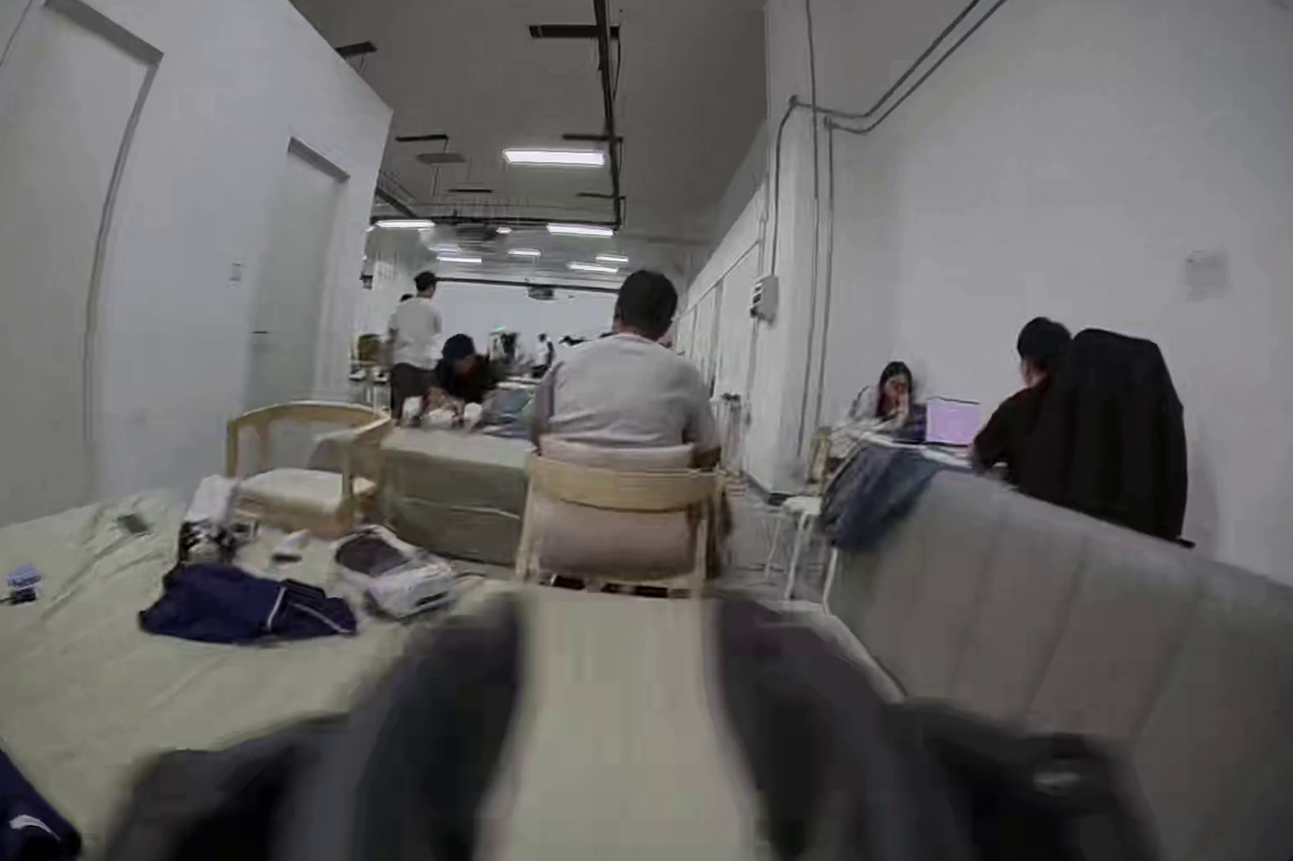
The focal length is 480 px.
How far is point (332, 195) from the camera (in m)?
3.113
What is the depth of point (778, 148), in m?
4.010
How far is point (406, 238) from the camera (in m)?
7.463
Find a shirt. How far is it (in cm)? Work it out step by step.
Location: (616, 392)
Opposite edges: (540, 387), (708, 393)
Size in pixels = sqrt((708 - 540)^2 + (393 - 387)^2) = 168 px
Actual size: about 49.5 cm
Distance = focal length * actual size / size in pixels = 480 * 49.5 / 168 = 141.4 cm
